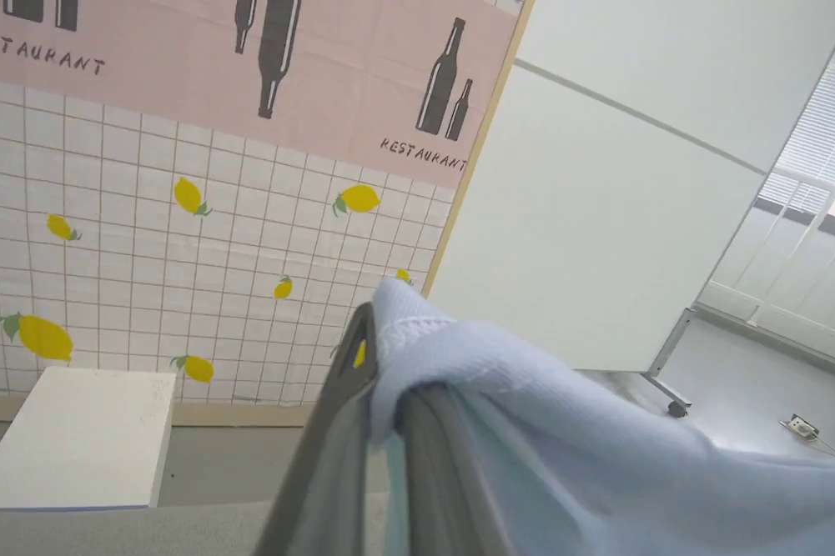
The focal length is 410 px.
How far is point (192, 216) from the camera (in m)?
0.678
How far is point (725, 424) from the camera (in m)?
1.567
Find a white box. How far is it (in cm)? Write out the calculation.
Position in the image: (79, 441)
Endpoints: (2, 436), (167, 446)
Span in the image = sqrt((167 - 2)**2 + (446 - 436)**2) = 165 px
Physical span ~ 23.7 cm
Depth = focal length * physical span / span in the image = 410 * 23.7 / 165 = 58.9 cm
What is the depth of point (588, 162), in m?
1.075
